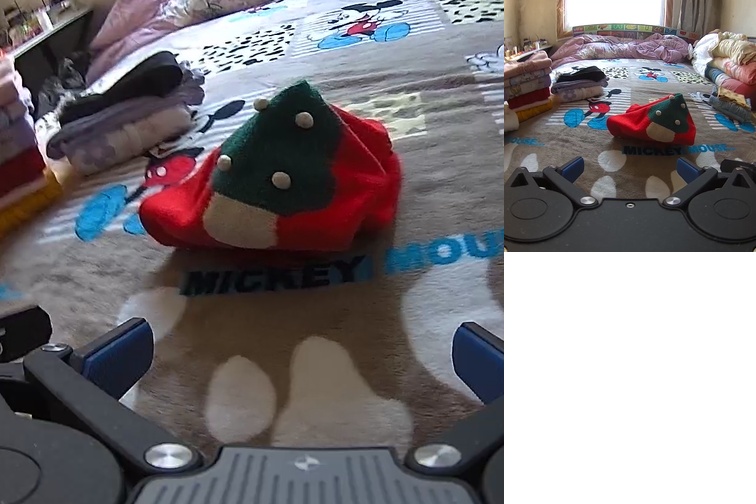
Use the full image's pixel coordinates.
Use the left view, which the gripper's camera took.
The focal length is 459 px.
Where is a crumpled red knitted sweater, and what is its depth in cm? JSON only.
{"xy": [341, 195], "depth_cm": 33.4}
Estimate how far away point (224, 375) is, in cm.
33.2
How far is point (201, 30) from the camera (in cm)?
137.8
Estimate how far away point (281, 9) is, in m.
1.293
